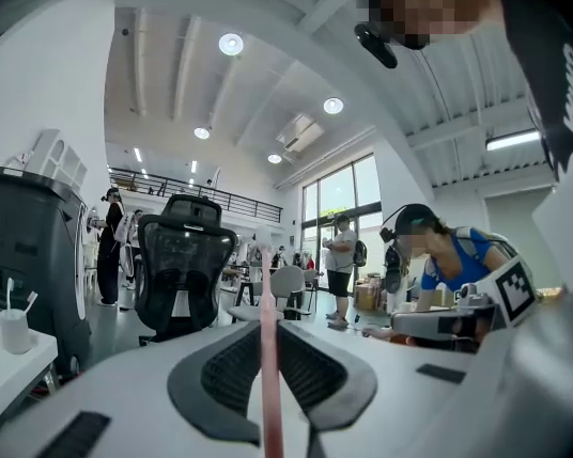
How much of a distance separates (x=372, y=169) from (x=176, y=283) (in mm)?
5581

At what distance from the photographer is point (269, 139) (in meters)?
5.868

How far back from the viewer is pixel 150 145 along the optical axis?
4.373m

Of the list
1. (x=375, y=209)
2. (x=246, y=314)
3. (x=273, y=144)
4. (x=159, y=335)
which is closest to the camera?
(x=159, y=335)

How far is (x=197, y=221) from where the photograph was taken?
2.268 ft

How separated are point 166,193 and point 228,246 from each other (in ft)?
19.158

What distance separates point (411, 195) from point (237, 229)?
5929 mm

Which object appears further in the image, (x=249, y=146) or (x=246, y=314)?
(x=249, y=146)

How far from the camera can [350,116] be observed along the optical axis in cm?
444.4

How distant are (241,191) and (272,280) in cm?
606.9

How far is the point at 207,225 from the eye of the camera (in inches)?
29.08

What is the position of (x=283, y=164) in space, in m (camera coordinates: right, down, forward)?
(-0.089, -2.940, 7.173)

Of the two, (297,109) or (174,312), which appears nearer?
(174,312)

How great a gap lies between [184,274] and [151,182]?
20.392ft

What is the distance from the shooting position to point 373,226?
4.424 meters

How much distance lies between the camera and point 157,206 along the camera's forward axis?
14.518ft

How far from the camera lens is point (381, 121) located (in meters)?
1.533

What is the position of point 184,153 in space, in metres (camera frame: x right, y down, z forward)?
(-3.796, -2.992, 5.170)

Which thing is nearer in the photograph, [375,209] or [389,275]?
[389,275]

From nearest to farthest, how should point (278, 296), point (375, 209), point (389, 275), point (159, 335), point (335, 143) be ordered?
point (159, 335), point (278, 296), point (389, 275), point (375, 209), point (335, 143)

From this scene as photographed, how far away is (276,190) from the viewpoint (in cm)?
776.3

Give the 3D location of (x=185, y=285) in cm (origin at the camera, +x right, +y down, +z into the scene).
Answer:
(-55.8, 31.1, 75.4)

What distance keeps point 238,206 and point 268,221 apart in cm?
147.4
